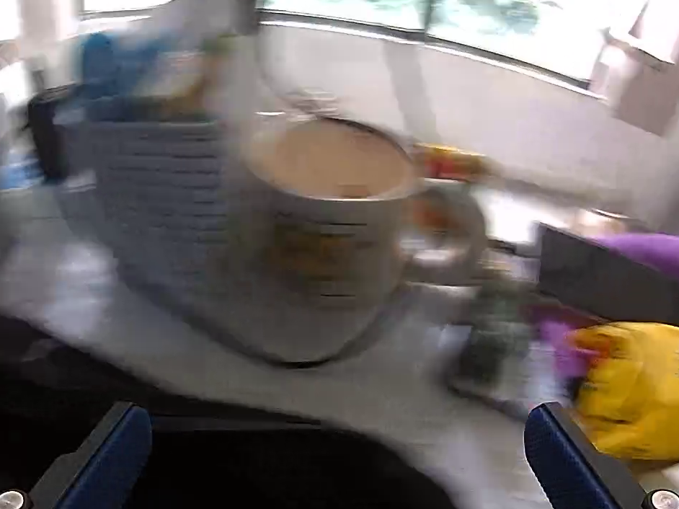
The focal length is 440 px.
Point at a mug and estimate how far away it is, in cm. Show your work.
Position in the image: (345, 251)
Edge pixels: (242, 204), (484, 224)
Apparent size = √((484 - 242)² + (224 - 204)²) = 243 px
Actual size ≈ 13.2 cm
Distance = focal length · actual size / apparent size = 440 · 13.2 / 243 = 23.9 cm
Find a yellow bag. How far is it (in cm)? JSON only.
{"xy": [666, 391], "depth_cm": 15.2}
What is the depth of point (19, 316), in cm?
22.4
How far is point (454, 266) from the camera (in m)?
0.25
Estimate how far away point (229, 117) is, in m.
0.20
